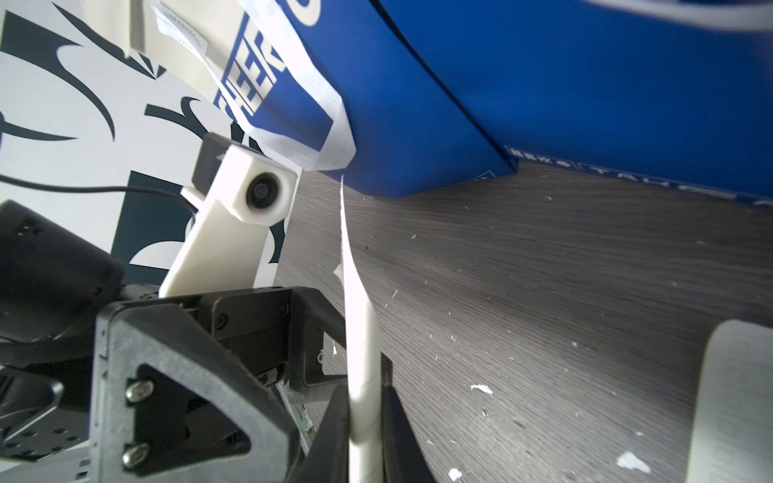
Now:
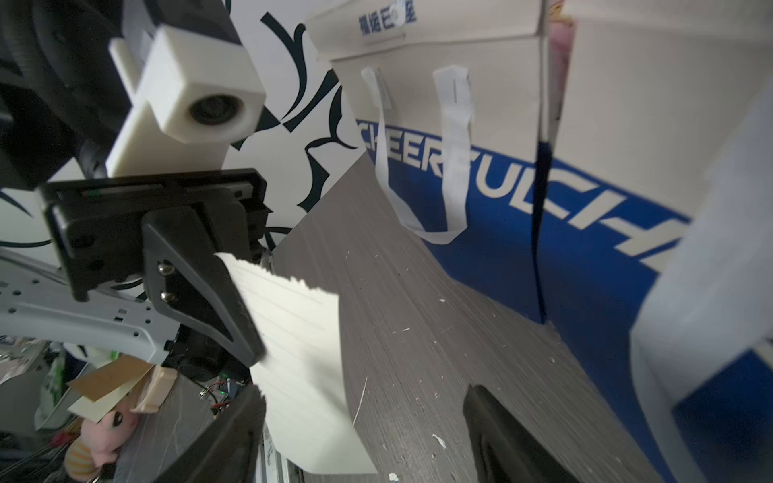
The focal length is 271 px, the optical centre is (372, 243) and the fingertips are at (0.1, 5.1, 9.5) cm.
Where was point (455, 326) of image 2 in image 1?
[437, 249]
